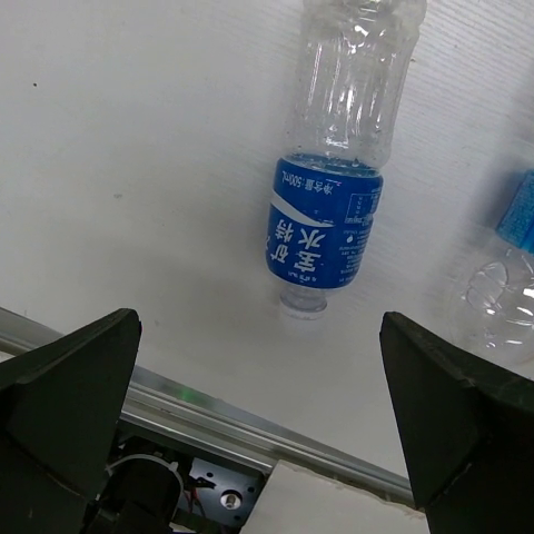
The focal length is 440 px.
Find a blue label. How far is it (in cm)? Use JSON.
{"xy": [322, 211], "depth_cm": 24.2}
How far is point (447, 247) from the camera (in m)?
0.306
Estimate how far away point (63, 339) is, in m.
0.111
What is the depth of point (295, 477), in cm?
38.9
